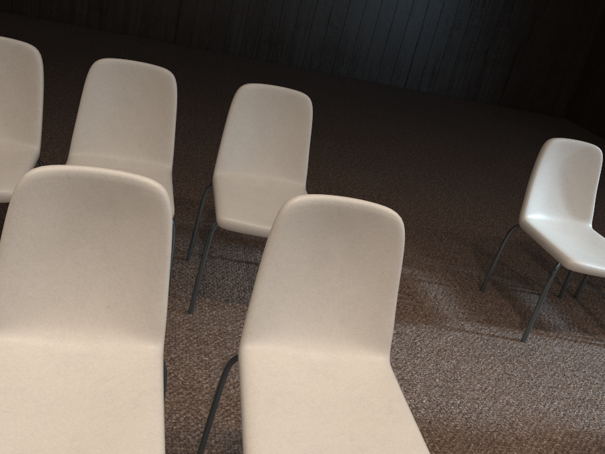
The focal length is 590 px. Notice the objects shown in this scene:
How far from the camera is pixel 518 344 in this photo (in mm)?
2889

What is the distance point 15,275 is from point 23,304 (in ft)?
0.26

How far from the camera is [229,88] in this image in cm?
590

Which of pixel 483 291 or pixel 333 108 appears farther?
pixel 333 108

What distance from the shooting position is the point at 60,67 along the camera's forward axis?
5197 mm

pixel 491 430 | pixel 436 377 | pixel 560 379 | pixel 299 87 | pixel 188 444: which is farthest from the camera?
pixel 299 87

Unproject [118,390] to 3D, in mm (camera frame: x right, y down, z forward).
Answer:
(-426, 373, 1418)

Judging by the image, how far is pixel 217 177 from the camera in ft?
8.54

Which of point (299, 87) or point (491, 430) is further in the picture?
point (299, 87)

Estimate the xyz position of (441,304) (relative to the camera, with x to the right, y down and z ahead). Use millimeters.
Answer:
(697, 382, 3048)

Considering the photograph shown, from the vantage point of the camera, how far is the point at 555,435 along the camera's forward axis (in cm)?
238

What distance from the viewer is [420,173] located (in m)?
4.84

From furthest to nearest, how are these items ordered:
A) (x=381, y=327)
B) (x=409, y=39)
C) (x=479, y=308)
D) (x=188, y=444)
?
1. (x=409, y=39)
2. (x=479, y=308)
3. (x=188, y=444)
4. (x=381, y=327)

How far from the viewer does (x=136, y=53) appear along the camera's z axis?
635 centimetres

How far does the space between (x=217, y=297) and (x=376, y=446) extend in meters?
1.32

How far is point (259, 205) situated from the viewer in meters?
2.51

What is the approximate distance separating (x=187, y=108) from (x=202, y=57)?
222 centimetres

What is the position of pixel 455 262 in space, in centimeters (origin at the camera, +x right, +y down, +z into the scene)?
(89, 20, 352)

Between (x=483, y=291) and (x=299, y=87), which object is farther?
(x=299, y=87)

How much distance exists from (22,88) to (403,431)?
1.96m

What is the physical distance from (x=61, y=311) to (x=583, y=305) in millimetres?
2894

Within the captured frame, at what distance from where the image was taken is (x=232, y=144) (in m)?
2.62

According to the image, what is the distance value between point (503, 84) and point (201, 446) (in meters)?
7.74
